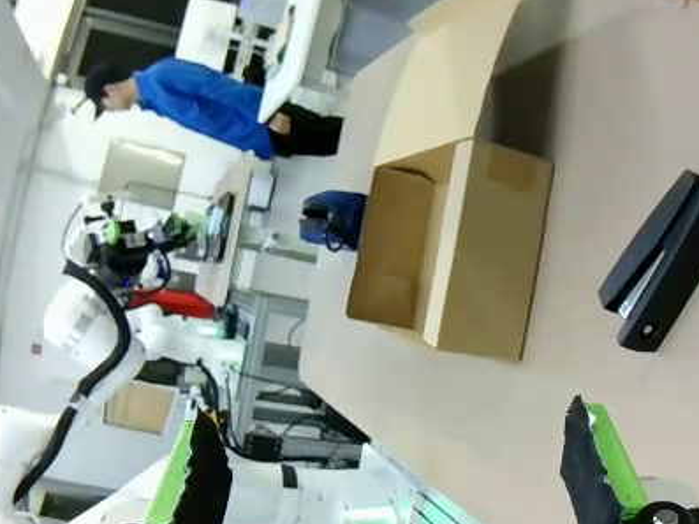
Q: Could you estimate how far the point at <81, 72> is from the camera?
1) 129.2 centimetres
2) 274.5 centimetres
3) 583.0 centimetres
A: 3
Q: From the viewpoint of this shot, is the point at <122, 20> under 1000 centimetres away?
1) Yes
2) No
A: 1
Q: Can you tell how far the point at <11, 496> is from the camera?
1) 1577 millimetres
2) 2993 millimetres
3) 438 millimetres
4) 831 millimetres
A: 4
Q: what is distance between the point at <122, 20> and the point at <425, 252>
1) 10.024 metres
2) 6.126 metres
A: 2
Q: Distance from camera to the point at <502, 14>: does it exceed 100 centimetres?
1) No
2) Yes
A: 1
